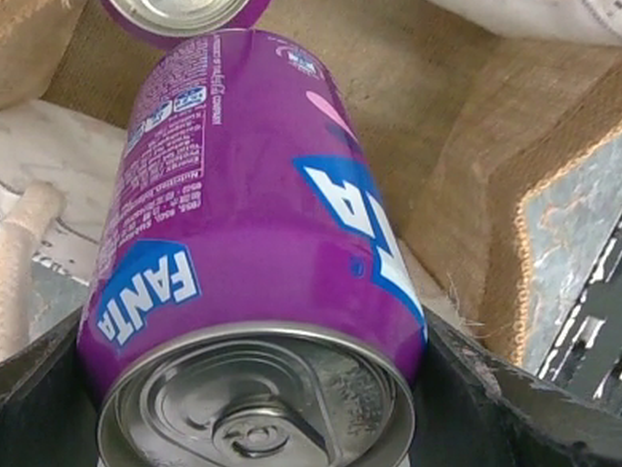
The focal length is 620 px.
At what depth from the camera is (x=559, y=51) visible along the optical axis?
0.23 metres

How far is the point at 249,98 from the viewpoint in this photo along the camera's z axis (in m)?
0.13

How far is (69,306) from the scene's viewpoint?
0.34 meters

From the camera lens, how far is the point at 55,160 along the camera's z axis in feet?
0.75

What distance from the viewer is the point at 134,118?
0.506ft

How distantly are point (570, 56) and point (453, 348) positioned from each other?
0.15 meters

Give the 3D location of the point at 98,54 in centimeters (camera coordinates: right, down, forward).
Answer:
(-10.5, -8.8, 30.0)

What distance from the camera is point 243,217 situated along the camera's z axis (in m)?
0.10

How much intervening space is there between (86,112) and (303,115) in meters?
0.21

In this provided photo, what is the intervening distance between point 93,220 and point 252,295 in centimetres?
13.7

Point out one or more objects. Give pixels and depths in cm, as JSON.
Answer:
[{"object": "open tan canvas bag", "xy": [511, 117], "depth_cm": 23.3}, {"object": "purple Fanta drink can", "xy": [248, 260], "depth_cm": 9.6}]

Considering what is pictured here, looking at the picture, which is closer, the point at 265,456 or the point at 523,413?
the point at 523,413

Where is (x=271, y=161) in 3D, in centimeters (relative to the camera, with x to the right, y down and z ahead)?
(-0.7, -1.3, 11.3)

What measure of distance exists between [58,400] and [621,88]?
0.17 metres

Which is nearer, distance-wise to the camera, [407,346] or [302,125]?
[407,346]

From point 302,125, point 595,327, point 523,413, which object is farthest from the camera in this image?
point 595,327

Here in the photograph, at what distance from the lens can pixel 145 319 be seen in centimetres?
9.5

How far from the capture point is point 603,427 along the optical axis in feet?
0.25
